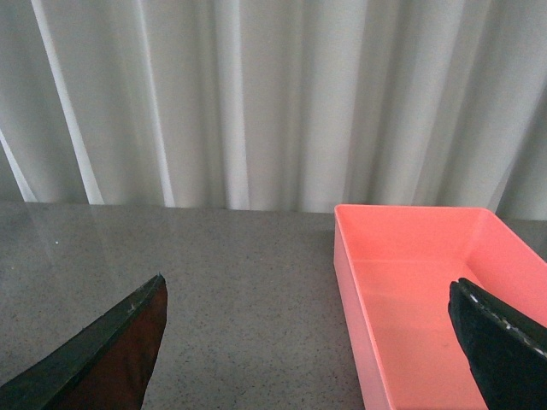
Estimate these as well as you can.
How far does point (132, 278) lie from the point of view of this shot? Measure in centimeters.
Answer:
It's 53 cm away.
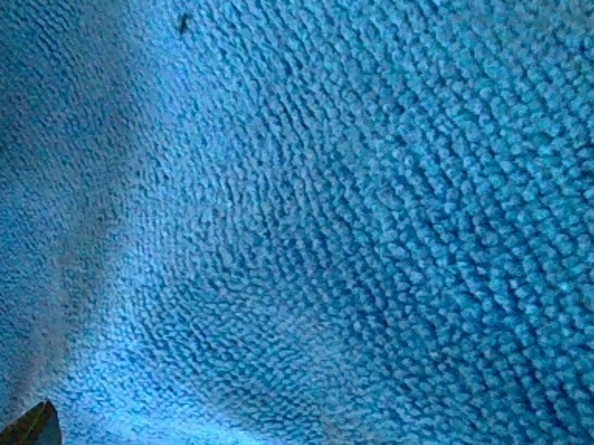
How far does the blue towel at (380, 247) lie from the point of view of this shot? Measure in centimeters.
Answer:
It's 7 cm away.
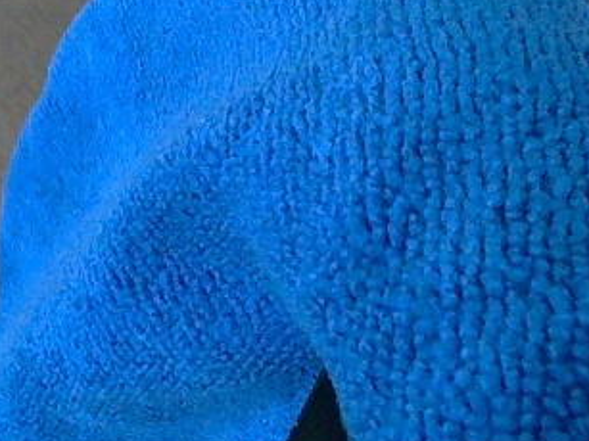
How far does point (413, 390) lie from the point of view of this shot? Measure in centimeters.
Answer:
It's 7 cm away.
